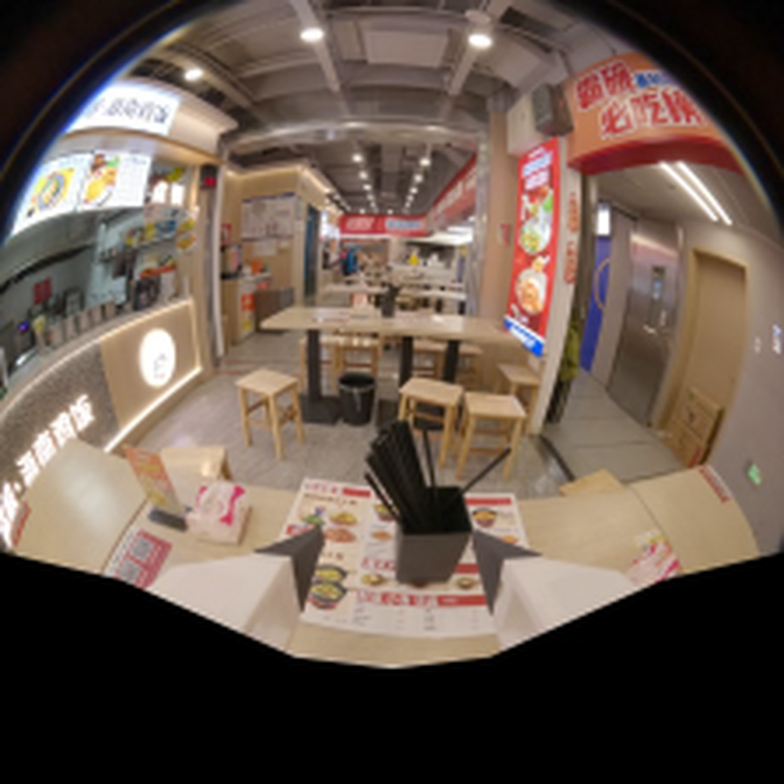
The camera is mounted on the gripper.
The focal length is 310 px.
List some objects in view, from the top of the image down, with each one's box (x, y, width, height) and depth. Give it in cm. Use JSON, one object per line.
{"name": "red illuminated menu board", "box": [504, 140, 56, 217], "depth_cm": 186.1}
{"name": "wooden table", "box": [259, 308, 263, 116], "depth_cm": 185.1}
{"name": "wooden stool", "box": [458, 343, 25, 42], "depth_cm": 255.2}
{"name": "wooden stool", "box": [494, 364, 48, 70], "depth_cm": 205.5}
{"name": "wooden stool", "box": [234, 371, 70, 87], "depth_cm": 169.1}
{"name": "black trash bin", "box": [340, 374, 34, 53], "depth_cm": 202.7}
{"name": "wooden stool", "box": [399, 378, 63, 88], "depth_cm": 166.0}
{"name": "wooden stool", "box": [455, 392, 70, 88], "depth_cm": 163.8}
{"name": "tissue packet", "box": [186, 483, 66, 63], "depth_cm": 41.0}

